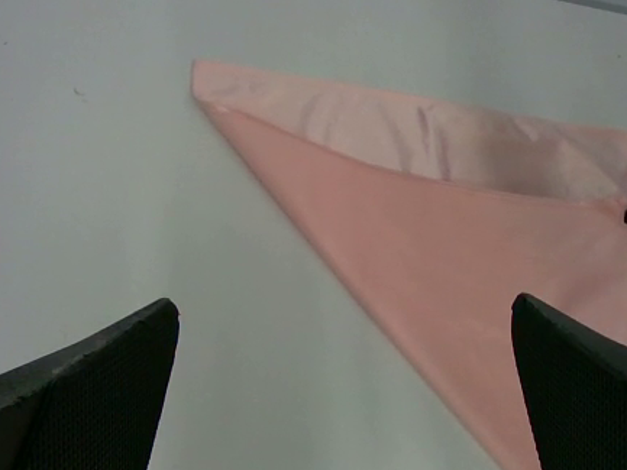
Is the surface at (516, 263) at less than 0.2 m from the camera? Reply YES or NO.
NO.
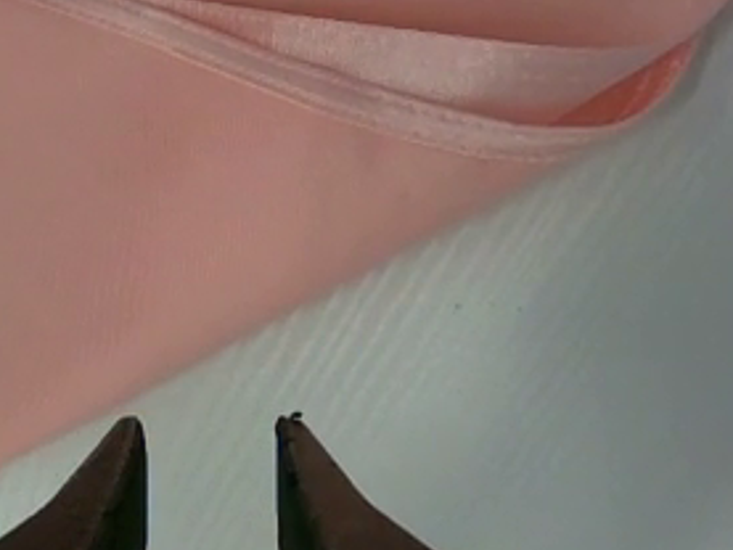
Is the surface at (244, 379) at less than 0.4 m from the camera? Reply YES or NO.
YES.
